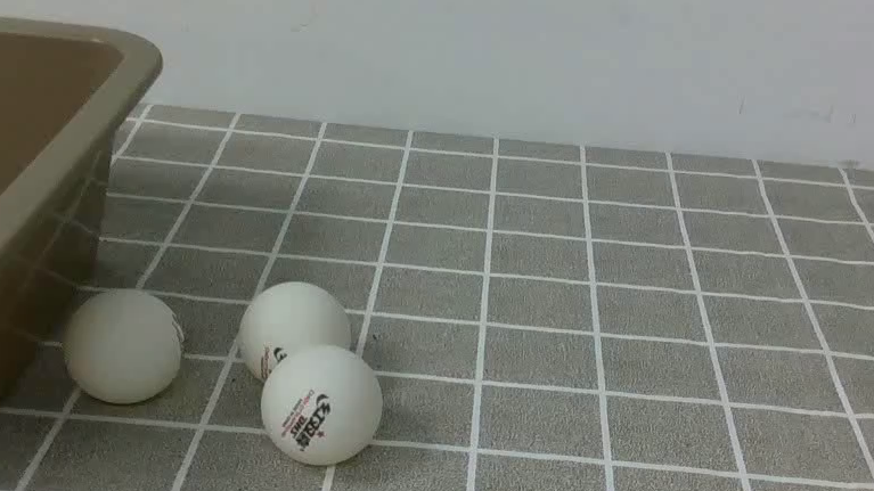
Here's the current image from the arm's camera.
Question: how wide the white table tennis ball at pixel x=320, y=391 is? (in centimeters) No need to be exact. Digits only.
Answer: 4

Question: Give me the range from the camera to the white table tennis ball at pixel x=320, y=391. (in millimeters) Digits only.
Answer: 339

